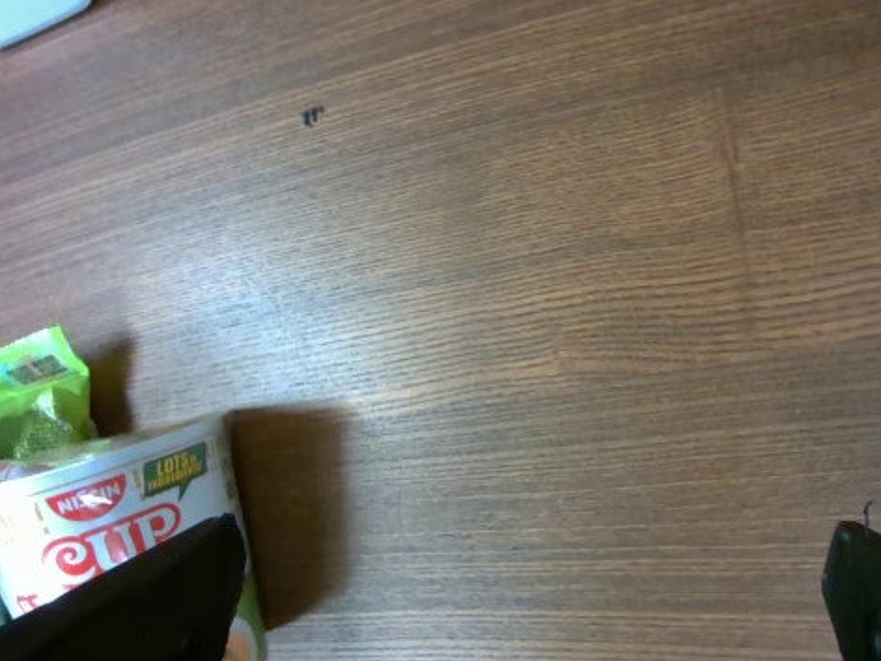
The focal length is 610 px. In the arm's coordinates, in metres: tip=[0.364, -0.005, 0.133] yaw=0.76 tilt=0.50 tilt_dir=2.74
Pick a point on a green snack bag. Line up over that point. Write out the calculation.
Green snack bag: at (19, 391)
Spot straight below the gripper: (614, 427)
Offset right in the picture: about -0.280 m
Offset up in the picture: about 0.008 m
Picture right, in the arm's axes = (cos(yaw), sin(yaw)) = (cos(0.76), sin(0.76)) = (0.725, 0.689)
Picture up, in the arm's axes = (-sin(yaw), cos(yaw)) = (-0.689, 0.725)
Move = offset right * picture right + offset up * picture up = -0.280 * (0.725, 0.689) + 0.008 * (-0.689, 0.725) = (-0.209, -0.187) m
Target = tip + move = (0.364, -0.005) + (-0.209, -0.187) = (0.155, -0.192) m
Length of the move = sqrt((-0.209)^2 + (-0.187)^2) = 0.280 m
Lined up to begin with (within 0.02 m)? 0.280 >= 0.02, so no
